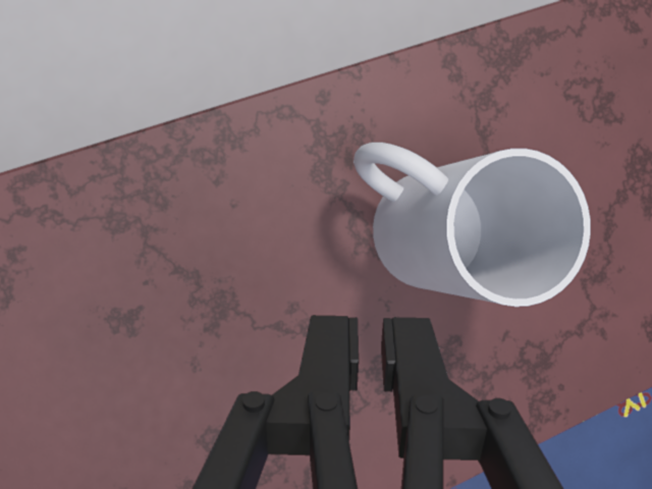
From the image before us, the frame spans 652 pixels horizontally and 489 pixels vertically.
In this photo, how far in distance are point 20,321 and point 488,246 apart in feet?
0.86

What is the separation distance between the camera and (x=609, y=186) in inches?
17.08

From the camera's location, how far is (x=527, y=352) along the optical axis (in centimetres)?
42.1

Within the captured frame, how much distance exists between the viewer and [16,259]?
0.35 metres

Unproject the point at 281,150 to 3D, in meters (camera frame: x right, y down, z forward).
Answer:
(-0.025, -0.053, 0.385)

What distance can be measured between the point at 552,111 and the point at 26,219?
31.4 cm

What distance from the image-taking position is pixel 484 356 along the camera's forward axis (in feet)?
1.36

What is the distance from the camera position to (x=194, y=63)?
123.5 centimetres

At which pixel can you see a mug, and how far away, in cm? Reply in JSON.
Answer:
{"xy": [494, 223], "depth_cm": 39.2}

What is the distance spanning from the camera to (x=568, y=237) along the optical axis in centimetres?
32.0

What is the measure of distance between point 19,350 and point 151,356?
0.07 metres

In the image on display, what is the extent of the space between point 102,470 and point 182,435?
0.04 meters

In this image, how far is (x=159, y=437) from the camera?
371 millimetres

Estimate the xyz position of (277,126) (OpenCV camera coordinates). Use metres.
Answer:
(-0.027, -0.067, 0.384)

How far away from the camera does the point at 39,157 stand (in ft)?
3.86
